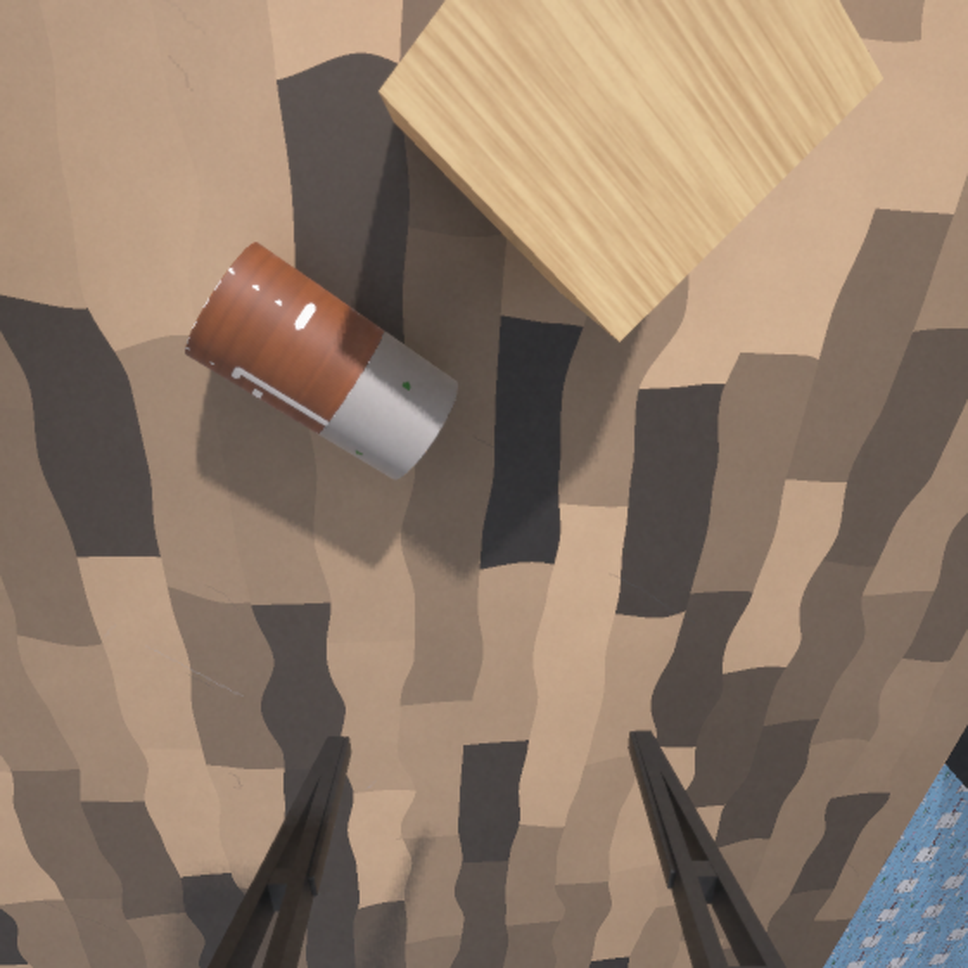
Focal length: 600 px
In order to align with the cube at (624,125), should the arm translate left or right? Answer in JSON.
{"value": "right"}
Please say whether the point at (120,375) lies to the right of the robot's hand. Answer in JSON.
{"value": false}
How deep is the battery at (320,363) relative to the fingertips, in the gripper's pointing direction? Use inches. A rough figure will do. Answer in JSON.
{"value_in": 2}
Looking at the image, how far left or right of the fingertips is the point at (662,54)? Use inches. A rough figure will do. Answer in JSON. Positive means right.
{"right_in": 1}
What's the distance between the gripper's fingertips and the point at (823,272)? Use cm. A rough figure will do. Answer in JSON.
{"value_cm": 16}
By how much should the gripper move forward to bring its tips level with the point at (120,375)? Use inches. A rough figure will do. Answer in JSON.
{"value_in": 3}
